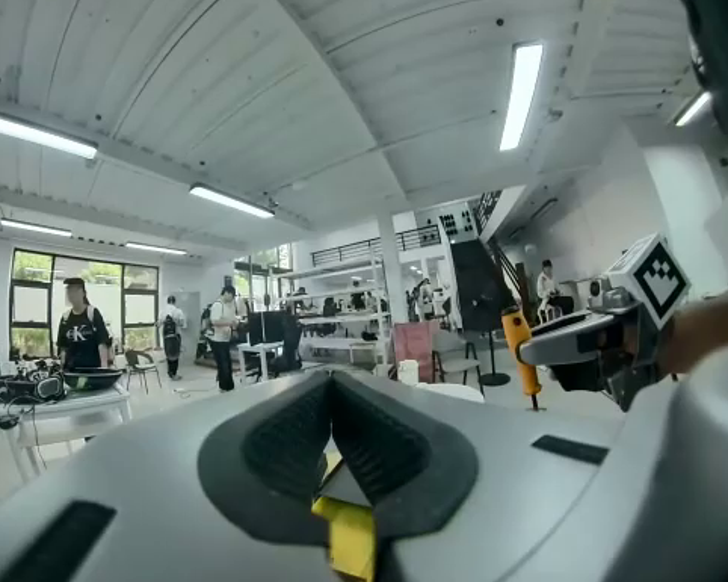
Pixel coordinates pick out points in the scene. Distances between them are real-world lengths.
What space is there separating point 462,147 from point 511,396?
292.7 centimetres

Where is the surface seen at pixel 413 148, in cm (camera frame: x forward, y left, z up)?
(239.0, -62.6, 164.7)

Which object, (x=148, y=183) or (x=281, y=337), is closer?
(x=148, y=183)

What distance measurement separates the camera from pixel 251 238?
184.54 inches

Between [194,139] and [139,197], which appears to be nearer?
[194,139]

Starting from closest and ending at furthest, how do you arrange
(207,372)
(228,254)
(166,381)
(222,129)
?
(222,129), (166,381), (207,372), (228,254)

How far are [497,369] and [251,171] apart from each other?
425.5cm

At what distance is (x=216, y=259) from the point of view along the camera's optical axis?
503.8 centimetres

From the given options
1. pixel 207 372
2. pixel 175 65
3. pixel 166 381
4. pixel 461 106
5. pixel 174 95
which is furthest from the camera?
pixel 207 372

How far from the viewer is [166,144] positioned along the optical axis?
145.0 cm

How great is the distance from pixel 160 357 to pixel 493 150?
7320 millimetres

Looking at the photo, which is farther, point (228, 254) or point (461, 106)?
point (228, 254)

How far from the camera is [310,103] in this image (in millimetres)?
1506

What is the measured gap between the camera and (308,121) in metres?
1.72

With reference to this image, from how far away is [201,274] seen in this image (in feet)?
16.14

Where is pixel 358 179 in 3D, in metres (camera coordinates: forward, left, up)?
(2.928, 0.043, 1.539)

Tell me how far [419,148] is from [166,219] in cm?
419.3

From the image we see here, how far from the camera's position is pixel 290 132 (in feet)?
5.92

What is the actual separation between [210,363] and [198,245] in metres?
2.86

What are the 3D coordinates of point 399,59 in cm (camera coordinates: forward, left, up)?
(120.2, -33.6, 167.8)

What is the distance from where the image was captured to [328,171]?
8.627 feet

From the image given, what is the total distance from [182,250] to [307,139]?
382.0cm

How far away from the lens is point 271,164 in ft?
7.35
